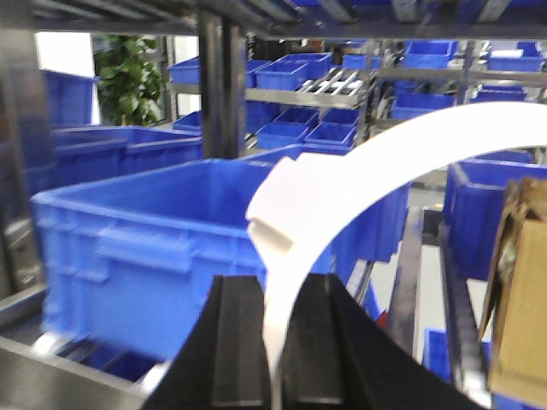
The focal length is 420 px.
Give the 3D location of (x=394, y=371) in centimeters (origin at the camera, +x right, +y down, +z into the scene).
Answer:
(2.1, 3.1, 7.3)

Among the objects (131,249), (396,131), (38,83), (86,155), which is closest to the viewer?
(396,131)

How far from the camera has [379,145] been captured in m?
0.102

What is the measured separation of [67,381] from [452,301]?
0.505 m

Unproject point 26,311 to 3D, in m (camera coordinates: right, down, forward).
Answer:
(-0.302, 0.149, 0.524)

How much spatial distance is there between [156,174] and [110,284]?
245 millimetres

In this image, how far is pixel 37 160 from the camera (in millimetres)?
549

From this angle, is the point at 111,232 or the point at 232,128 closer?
the point at 111,232

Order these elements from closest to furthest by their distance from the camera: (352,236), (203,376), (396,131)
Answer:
(203,376)
(396,131)
(352,236)

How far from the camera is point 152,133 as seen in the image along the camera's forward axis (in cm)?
115.8

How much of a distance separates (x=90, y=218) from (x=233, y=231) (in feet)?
0.553

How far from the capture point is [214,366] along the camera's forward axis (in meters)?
0.078

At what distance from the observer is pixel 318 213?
0.330 feet

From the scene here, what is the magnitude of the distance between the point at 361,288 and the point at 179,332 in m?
0.351

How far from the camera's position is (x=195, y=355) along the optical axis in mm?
81

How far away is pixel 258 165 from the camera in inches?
32.31

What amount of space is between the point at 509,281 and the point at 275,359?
1.268 ft

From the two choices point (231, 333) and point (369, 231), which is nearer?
point (231, 333)

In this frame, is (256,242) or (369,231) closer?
(256,242)

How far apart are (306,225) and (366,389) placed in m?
0.041

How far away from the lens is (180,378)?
0.245 feet

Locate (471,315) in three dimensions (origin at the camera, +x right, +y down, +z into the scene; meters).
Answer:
(0.272, 0.169, 0.573)

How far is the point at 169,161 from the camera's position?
1.044 meters
